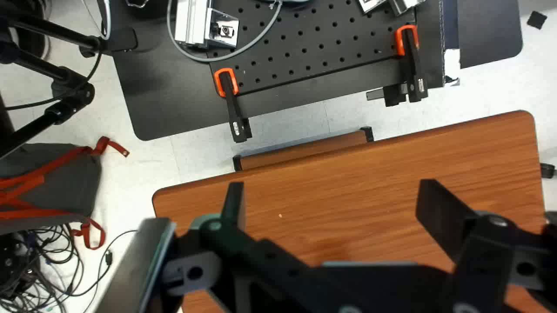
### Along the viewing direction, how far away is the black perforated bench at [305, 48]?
46.8 cm

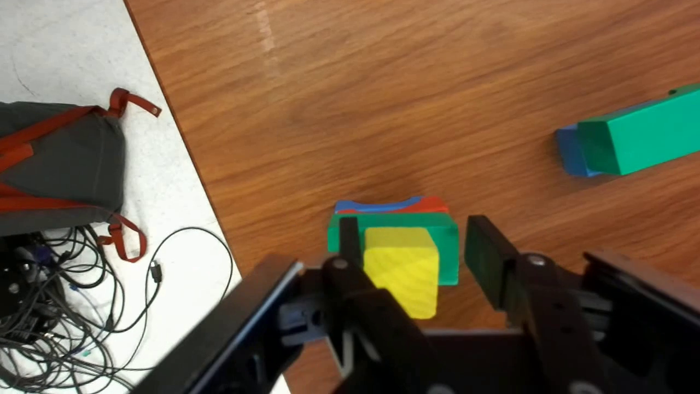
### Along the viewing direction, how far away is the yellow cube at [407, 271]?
15.7 cm

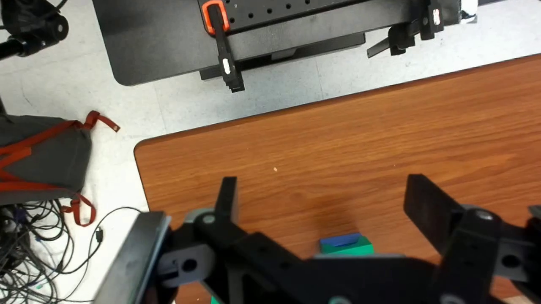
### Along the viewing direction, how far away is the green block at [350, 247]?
39.6 cm

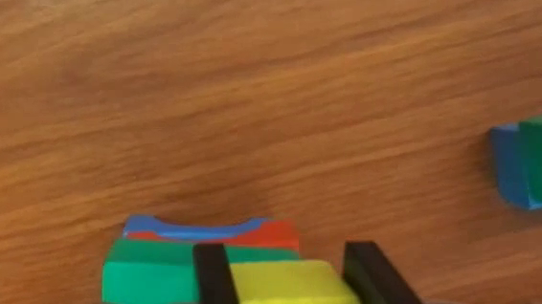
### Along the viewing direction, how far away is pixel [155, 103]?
28.2 cm

